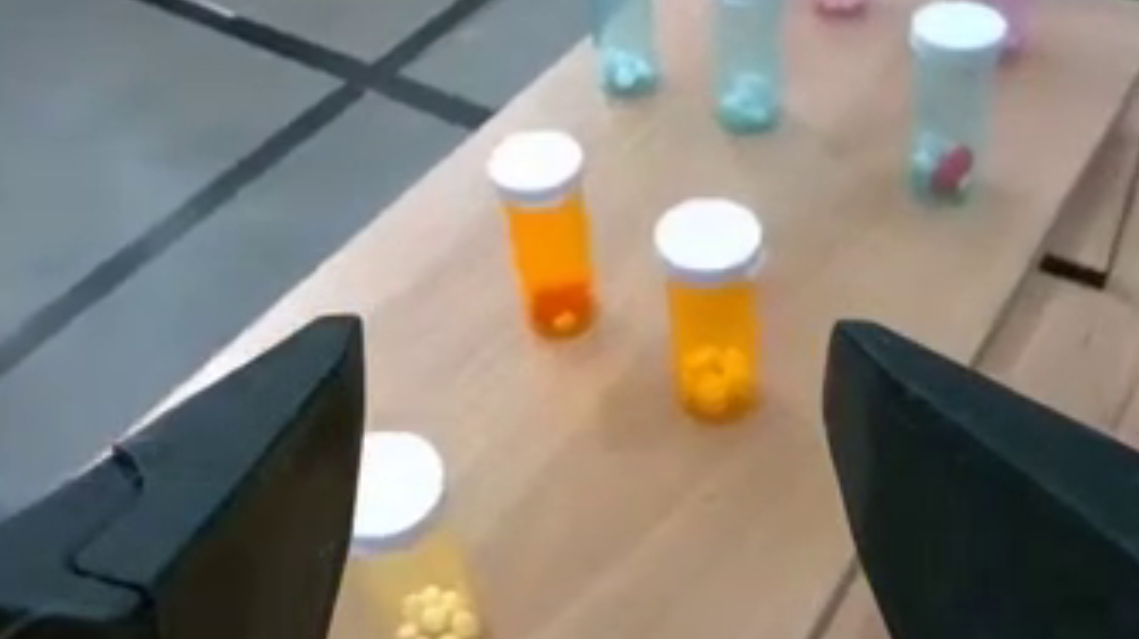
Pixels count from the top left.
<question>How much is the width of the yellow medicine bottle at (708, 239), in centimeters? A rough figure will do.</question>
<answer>2</answer>
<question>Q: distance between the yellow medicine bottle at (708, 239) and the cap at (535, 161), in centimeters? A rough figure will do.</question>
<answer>6</answer>
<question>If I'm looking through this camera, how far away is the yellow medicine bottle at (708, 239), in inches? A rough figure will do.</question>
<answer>11</answer>
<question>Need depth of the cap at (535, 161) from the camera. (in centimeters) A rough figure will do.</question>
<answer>31</answer>
